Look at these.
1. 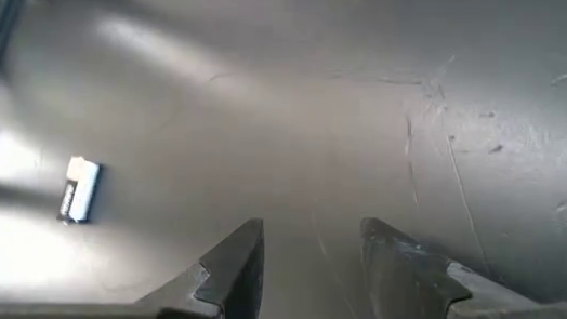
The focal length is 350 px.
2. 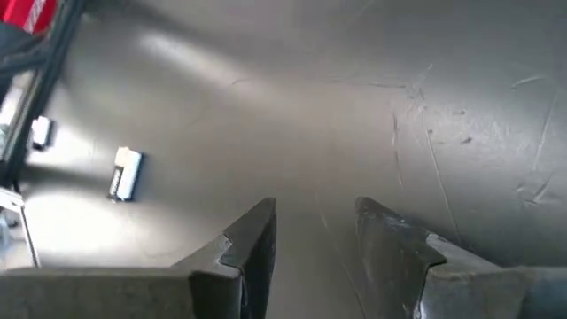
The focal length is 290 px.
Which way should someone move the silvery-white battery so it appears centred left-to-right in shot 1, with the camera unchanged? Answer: right
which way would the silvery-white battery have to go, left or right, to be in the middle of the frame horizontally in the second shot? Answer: right
